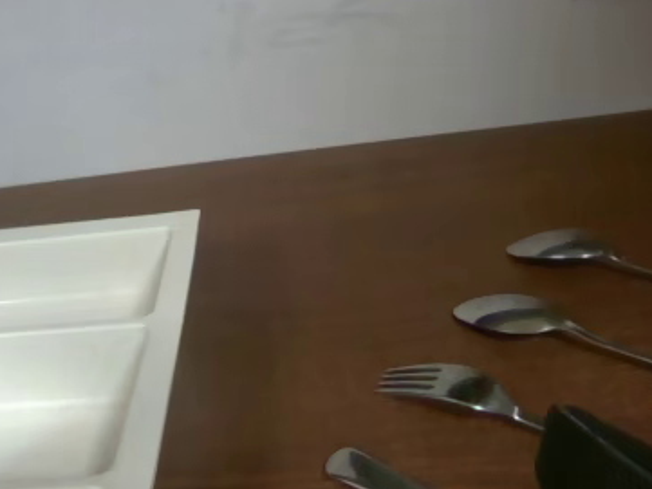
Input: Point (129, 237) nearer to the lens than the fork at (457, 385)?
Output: Nope.
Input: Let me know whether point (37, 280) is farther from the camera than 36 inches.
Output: Nope.
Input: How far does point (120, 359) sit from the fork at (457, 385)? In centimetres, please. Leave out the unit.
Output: 18.6
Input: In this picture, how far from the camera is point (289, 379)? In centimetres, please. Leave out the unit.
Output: 34.0
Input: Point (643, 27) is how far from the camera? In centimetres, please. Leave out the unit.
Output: 60.7
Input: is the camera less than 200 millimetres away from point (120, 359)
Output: Nope.
